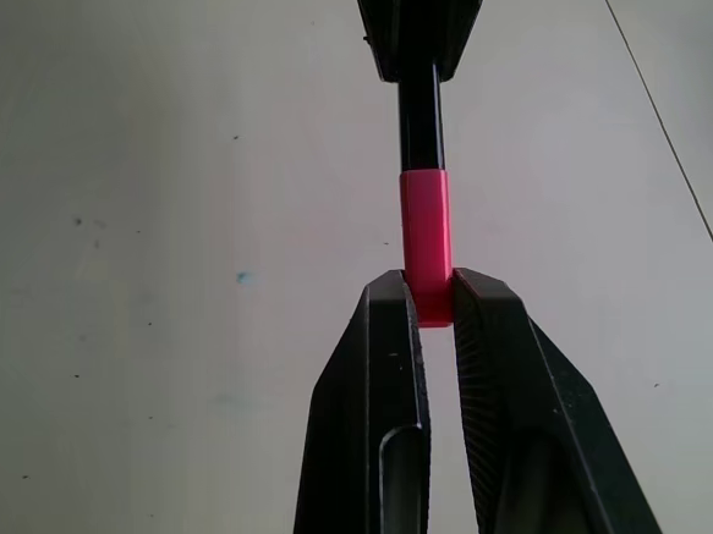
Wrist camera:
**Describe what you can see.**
Two dark gripper fingers hold the pinkish-red end of a slim object whose other part is black, above a pale surface with small specks and a thin dark line at the upper right.

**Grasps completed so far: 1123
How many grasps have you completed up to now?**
I have completed 1123 grasps so far.

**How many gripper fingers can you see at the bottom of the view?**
You can see two gripper fingers.

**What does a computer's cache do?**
A cache keeps frequently used data close at hand so it can be reached faster.

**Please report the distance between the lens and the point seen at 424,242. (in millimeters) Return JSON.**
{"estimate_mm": 99}

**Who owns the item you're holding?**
Can't tell from the photo.

